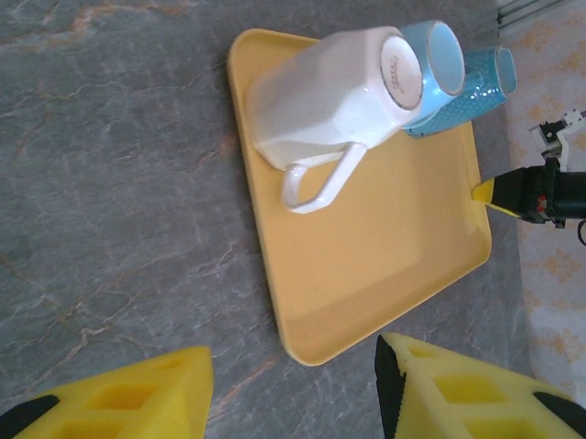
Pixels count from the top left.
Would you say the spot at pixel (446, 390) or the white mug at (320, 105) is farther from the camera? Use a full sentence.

From the camera's viewpoint, the farther of the spot at pixel (446, 390) and the white mug at (320, 105) is the white mug at (320, 105).

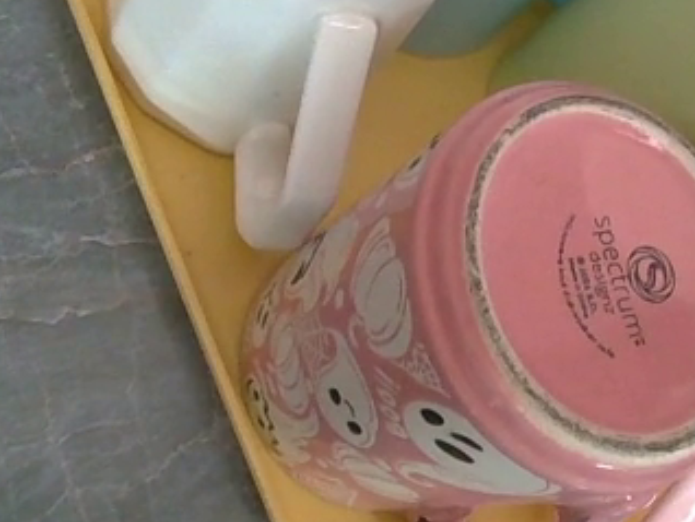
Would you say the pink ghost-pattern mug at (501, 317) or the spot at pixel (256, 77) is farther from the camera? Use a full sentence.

From the camera's viewpoint, the farther of the pink ghost-pattern mug at (501, 317) and the spot at pixel (256, 77) is the spot at pixel (256, 77).

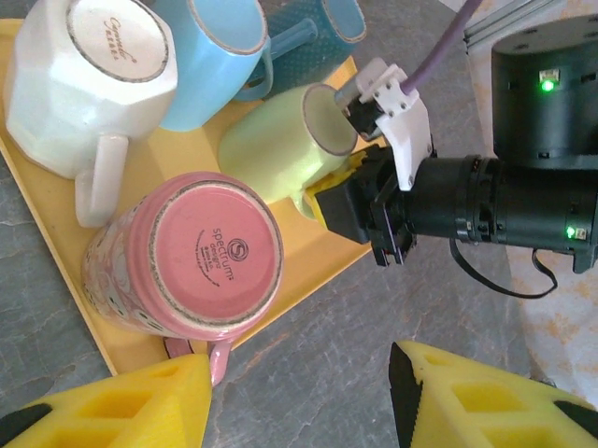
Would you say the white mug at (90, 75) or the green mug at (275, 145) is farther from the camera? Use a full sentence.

From the camera's viewpoint, the farther of the white mug at (90, 75) and the green mug at (275, 145) is the green mug.

